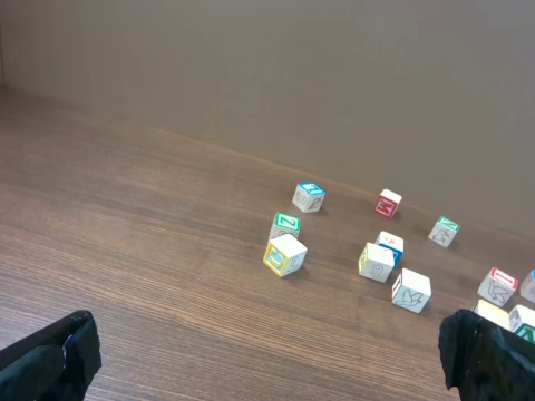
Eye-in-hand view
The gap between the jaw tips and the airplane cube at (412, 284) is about 319 millimeters.
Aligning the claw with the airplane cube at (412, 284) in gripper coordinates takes 142 millimeters right and 171 millimeters down.
